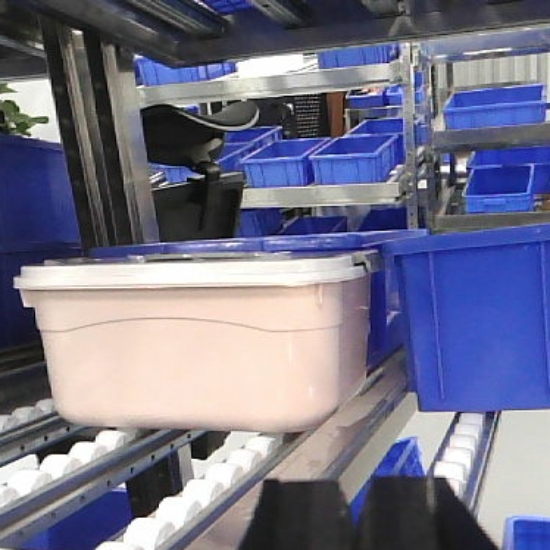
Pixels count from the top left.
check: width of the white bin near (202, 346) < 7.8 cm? No.
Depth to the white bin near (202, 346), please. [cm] 63.2 cm.
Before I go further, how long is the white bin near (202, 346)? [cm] 29.6 cm.
